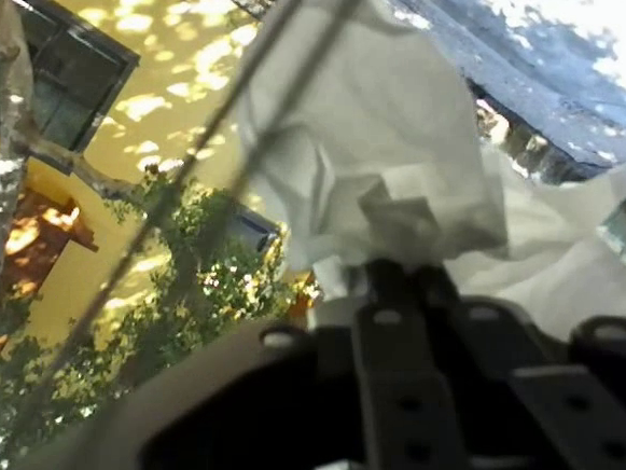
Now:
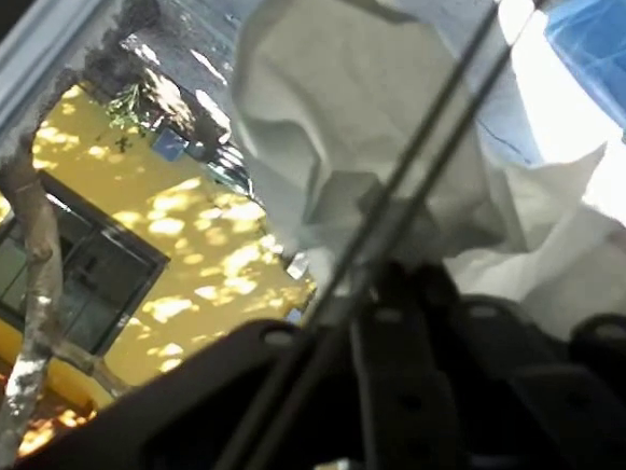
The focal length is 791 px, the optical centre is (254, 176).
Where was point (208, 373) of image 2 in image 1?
on the gripper
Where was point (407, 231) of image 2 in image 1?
moved
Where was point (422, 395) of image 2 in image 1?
on the gripper
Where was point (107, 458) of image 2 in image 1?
on the gripper
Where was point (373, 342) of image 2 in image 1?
on the gripper
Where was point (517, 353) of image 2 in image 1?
on the gripper
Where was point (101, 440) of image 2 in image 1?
on the gripper
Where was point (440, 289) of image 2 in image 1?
on the gripper
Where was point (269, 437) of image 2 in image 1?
on the gripper
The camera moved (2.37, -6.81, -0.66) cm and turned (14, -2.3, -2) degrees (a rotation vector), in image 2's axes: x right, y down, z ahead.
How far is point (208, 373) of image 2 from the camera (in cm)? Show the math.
Match in image 1: it moves with the camera, so can't triangulate
Depth ≈ 11.2 cm
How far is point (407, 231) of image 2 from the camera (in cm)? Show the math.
Match in image 1: it moved, so can't triangulate
Depth ≈ 14.6 cm
